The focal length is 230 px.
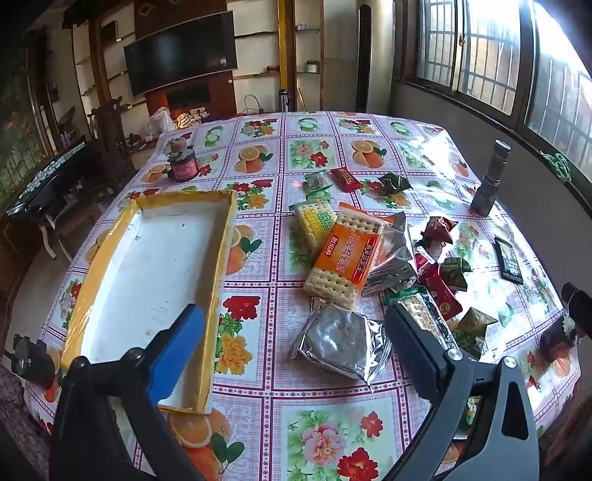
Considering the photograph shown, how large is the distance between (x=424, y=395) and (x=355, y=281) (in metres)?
0.163

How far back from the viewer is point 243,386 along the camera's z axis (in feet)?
0.569

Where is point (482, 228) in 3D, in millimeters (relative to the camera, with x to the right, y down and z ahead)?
(343, -29, 309)

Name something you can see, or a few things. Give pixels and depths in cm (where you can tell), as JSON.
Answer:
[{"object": "small dark jar", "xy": [181, 163], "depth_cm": 39.3}, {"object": "yellow-green cracker pack", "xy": [315, 222], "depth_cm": 29.1}, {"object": "grey flashlight", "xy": [488, 181]}, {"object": "orange cracker pack", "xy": [344, 255], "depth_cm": 23.6}]

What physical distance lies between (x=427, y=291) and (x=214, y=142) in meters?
0.545

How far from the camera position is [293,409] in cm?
15.9

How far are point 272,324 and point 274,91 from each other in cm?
241.6

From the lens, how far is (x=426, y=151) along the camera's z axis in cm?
43.8

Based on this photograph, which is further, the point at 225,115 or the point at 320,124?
the point at 225,115

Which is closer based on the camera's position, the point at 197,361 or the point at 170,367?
the point at 170,367

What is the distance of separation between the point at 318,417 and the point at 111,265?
0.321m

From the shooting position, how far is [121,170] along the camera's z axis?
120.1 cm

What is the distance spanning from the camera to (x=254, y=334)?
211mm

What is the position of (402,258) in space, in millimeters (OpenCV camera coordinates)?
(119, 15, 230)

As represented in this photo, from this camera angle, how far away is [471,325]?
0.175m

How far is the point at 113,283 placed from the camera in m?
0.245

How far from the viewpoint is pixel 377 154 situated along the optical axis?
430 mm

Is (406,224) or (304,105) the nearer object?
(406,224)
